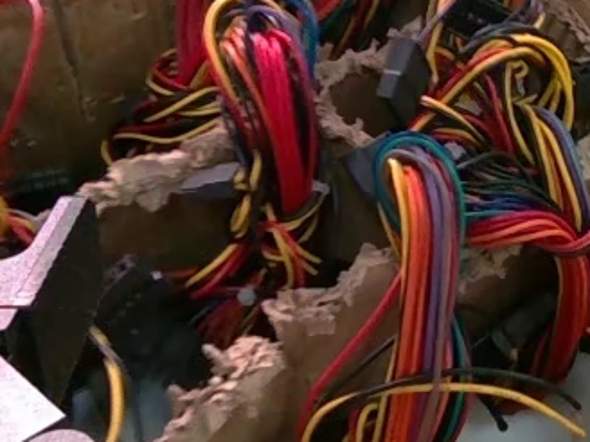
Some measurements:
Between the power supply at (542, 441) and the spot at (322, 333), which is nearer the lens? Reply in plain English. Of the spot at (322, 333) and the power supply at (542, 441), the one in front from the camera's view is the spot at (322, 333).
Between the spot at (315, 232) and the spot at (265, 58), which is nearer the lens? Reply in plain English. Of the spot at (265, 58) and the spot at (315, 232), the one in front from the camera's view is the spot at (265, 58).
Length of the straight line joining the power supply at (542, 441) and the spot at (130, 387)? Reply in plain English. In the real scene, the power supply at (542, 441) and the spot at (130, 387) are separated by 0.152 metres, point to point.
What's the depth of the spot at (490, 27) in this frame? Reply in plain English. The spot at (490, 27) sits 0.229 metres from the camera.
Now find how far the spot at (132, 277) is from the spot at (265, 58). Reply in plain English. The Euclidean distance from the spot at (265, 58) to the spot at (132, 277) measures 0.073 metres.
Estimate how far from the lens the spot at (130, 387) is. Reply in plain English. The estimated depth of the spot at (130, 387) from the camera is 0.236 metres.
